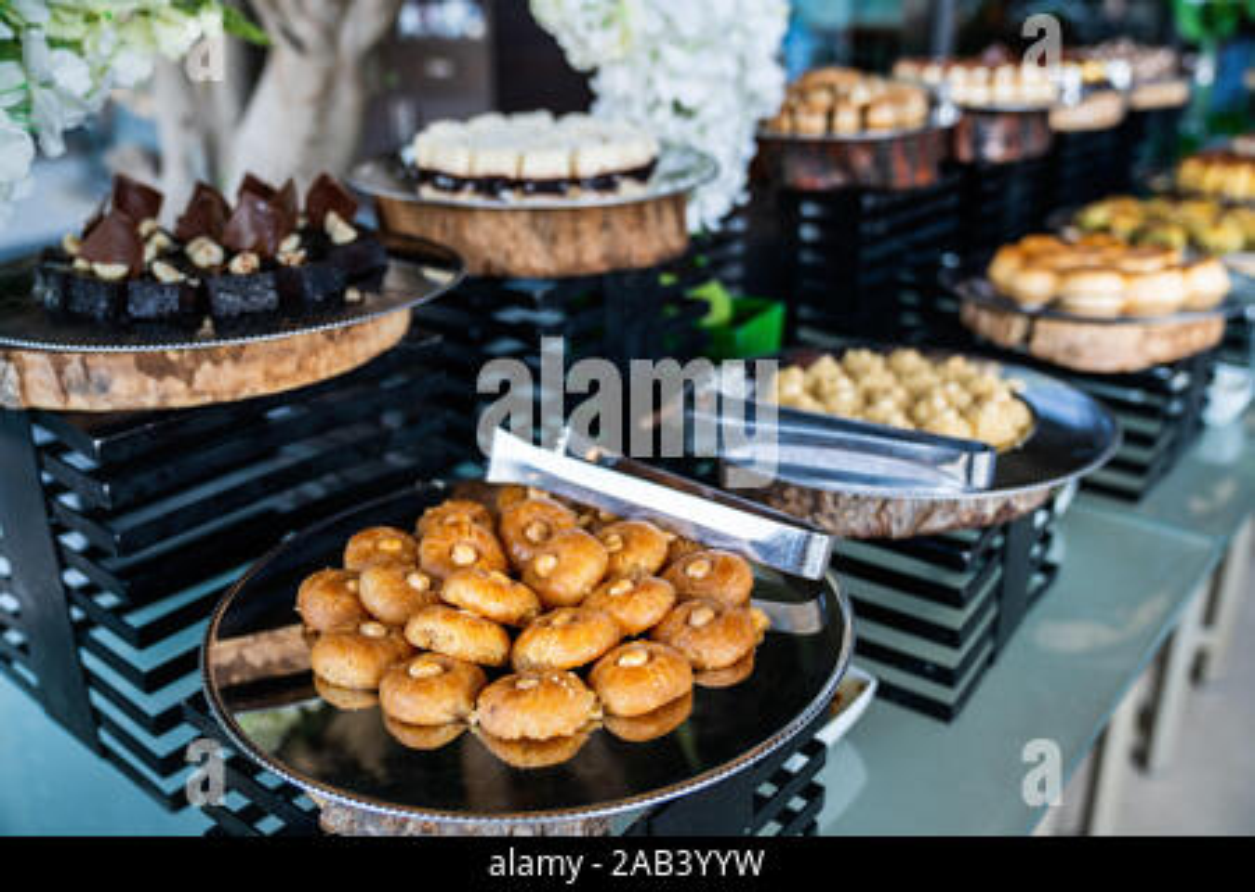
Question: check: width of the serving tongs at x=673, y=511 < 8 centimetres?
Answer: Yes.

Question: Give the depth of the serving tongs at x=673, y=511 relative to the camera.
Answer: 101.7 centimetres.

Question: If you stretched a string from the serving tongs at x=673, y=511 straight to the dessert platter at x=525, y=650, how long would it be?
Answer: 17.4 centimetres.

